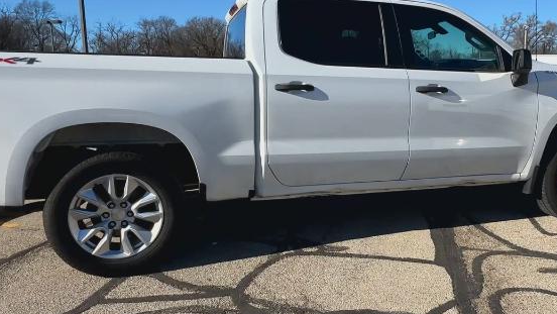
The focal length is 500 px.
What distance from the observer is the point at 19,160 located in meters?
3.27

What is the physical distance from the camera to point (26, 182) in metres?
3.36

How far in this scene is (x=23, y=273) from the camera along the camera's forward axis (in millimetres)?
3623

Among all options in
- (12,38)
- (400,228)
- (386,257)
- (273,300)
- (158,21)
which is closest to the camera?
(273,300)

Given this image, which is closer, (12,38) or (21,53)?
(21,53)

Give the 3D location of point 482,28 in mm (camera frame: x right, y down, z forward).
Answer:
(1729, -1084, 4053)

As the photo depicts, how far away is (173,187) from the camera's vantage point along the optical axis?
3469 mm

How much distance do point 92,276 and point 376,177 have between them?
6.99 ft

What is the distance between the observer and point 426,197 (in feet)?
17.4

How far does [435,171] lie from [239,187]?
1581 millimetres

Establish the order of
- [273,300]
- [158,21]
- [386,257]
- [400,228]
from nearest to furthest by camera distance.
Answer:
[273,300] → [386,257] → [400,228] → [158,21]

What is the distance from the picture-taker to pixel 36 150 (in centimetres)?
331

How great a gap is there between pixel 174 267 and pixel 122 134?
3.24 ft

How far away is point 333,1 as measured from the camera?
3841 mm

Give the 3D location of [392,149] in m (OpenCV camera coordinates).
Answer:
(0.88, -0.06, 3.81)

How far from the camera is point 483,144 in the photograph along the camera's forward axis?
401 centimetres

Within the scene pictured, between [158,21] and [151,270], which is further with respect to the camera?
[158,21]

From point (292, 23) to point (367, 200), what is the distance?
7.36 feet

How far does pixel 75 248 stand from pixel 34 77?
3.62 feet

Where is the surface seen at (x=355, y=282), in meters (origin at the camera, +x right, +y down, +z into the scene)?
(0.51, 0.81, 3.23)

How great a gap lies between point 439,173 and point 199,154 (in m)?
1.92

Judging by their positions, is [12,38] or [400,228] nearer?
[400,228]

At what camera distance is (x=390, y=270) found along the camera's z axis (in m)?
3.39
